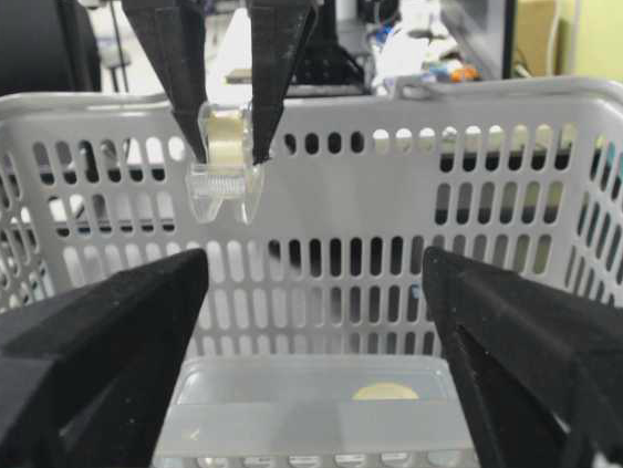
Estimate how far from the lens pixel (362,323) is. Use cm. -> approx. 45.7 centimeters
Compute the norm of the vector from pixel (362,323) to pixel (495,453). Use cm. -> approx. 34.2 centimeters
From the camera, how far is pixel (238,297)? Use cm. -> approx. 44.7 centimeters
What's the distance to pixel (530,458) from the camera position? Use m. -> approx. 0.115 meters
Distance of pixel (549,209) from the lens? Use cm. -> approx. 42.7 centimeters
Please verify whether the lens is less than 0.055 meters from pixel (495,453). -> no
